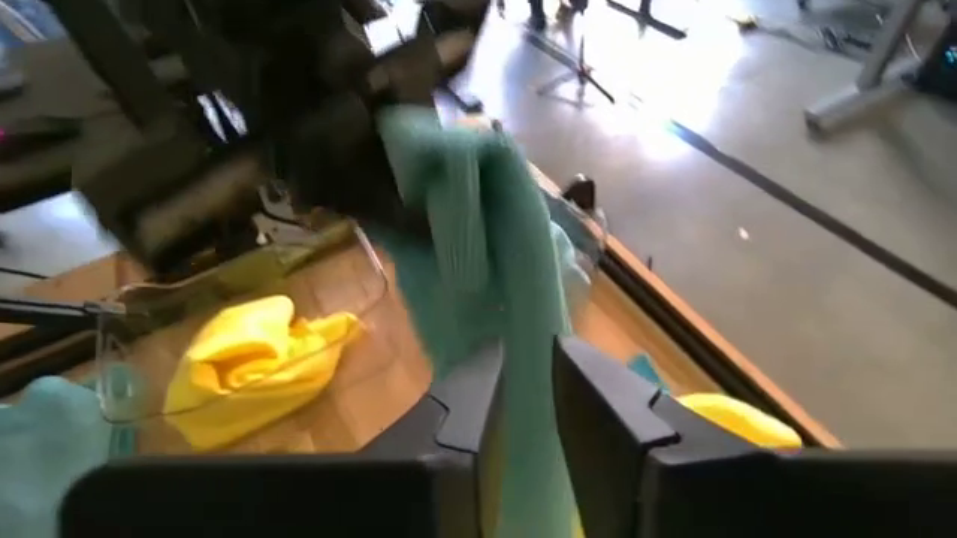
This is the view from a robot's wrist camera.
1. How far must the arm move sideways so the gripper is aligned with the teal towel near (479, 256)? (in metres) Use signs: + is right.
-0.013
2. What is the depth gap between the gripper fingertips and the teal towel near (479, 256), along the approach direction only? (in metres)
0.039
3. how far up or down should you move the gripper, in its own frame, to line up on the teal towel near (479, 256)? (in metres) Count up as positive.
0.009
